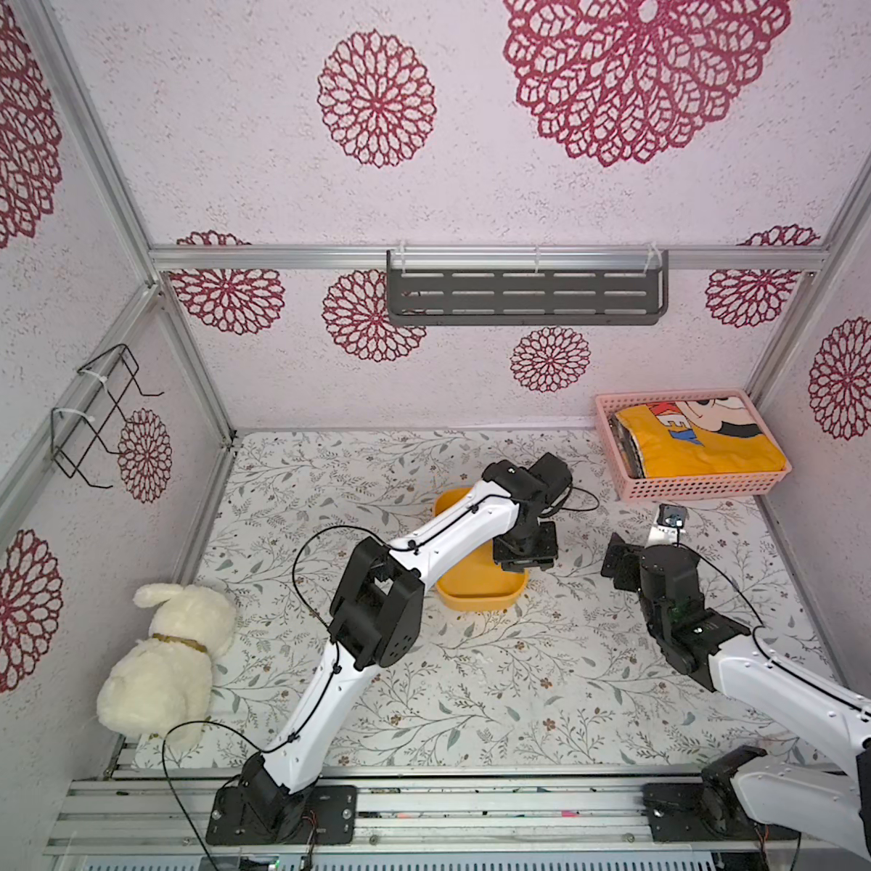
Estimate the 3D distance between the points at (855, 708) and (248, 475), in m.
1.087
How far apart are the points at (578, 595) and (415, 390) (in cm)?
56.1
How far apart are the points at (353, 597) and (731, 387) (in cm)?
100.0
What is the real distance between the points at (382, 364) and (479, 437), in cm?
27.1
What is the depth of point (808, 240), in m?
0.962
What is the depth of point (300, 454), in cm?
120.0
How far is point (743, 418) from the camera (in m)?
1.165
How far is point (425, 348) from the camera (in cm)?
112.7
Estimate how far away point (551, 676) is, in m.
0.886
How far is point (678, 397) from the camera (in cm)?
122.0
